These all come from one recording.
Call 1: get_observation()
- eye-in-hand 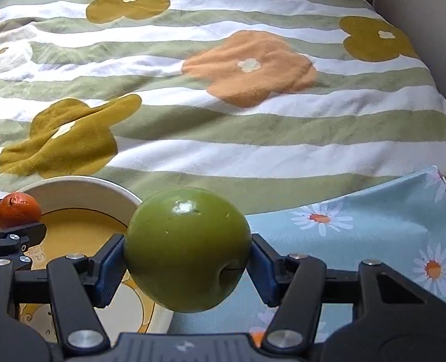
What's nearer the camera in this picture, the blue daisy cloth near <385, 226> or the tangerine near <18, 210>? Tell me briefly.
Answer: The tangerine, it seems.
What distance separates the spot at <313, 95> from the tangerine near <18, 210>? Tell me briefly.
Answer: I'd say 58.2 cm.
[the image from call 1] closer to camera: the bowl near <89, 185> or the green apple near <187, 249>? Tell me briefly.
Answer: The green apple, I think.
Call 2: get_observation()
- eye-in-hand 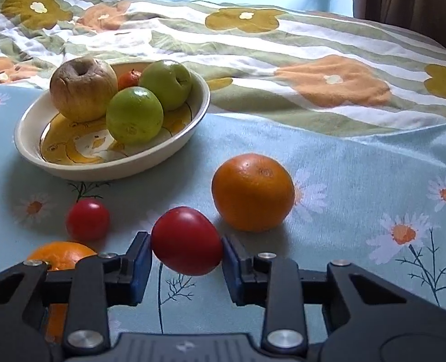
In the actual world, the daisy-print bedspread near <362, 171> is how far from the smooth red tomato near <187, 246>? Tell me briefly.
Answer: Best guess: 21.0 cm.
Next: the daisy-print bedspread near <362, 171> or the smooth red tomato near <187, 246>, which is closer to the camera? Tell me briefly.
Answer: Going with the smooth red tomato.
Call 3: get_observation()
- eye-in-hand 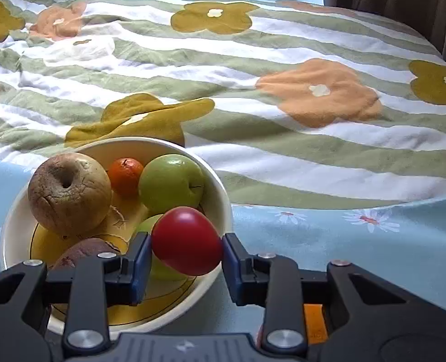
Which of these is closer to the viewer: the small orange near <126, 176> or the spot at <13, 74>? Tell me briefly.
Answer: Should be the small orange near <126, 176>.
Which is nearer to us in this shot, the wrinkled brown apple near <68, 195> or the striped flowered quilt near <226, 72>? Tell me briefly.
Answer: The wrinkled brown apple is nearer.
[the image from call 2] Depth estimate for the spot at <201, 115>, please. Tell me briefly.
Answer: Depth: 28.9 cm.
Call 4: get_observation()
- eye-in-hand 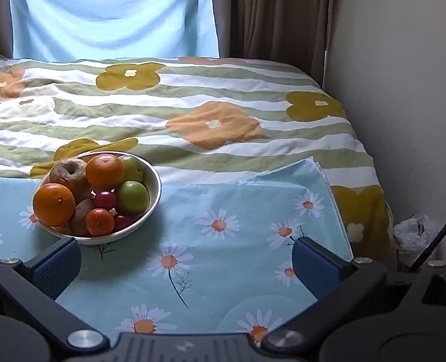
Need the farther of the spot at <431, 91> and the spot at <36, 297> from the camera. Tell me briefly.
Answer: Probably the spot at <431, 91>.
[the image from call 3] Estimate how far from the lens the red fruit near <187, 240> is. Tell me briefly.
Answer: Around 13.3 cm.
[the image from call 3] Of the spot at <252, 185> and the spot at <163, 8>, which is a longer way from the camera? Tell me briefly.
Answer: My answer is the spot at <163, 8>.
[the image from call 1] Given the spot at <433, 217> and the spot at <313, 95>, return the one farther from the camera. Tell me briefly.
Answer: The spot at <313, 95>, I'd say.
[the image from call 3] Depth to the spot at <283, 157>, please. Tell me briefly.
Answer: About 60.3 cm from the camera.
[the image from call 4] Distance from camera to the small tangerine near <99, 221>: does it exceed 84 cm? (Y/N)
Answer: N
